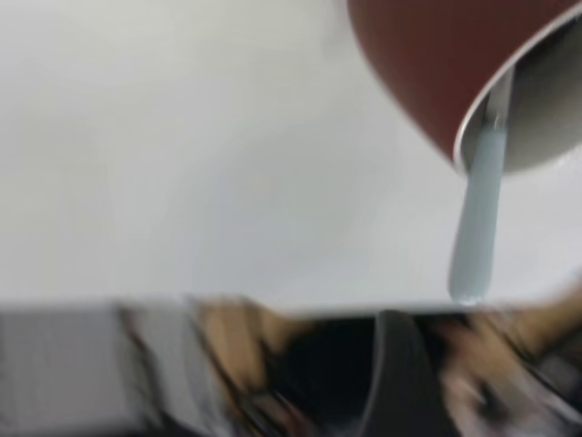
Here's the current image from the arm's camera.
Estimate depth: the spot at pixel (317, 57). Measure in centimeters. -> About 25.6 cm.
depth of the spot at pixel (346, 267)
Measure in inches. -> About 17.6 in.
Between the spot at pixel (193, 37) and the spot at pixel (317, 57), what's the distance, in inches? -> About 2.4 in.
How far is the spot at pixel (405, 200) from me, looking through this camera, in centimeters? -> About 39.5 cm.
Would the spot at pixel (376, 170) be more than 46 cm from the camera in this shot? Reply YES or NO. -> NO.
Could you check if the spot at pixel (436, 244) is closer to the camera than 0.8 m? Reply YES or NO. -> YES.
